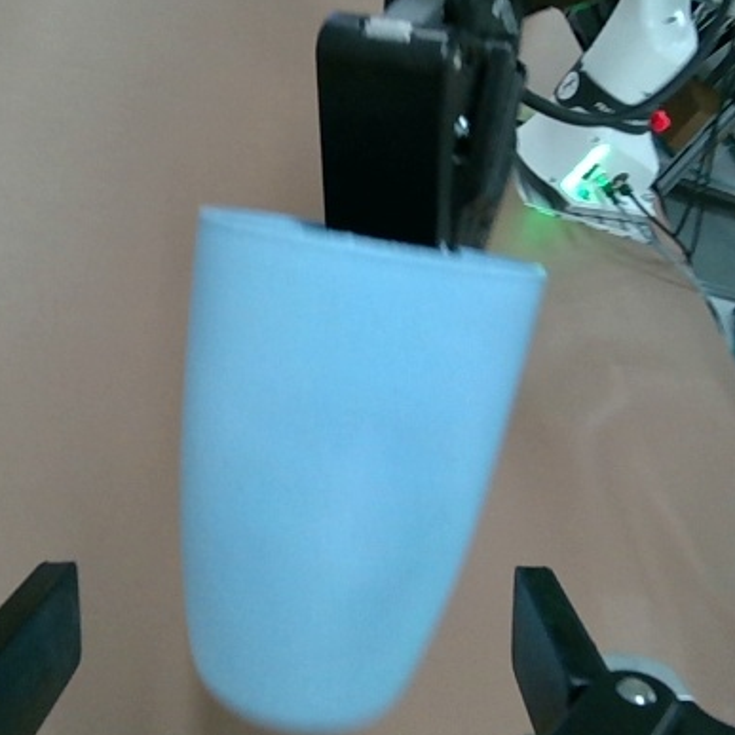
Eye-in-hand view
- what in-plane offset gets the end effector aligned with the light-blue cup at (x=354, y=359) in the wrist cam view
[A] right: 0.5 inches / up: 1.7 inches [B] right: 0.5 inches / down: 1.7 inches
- [A]
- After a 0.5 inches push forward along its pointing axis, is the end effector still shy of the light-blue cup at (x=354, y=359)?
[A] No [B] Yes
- [B]
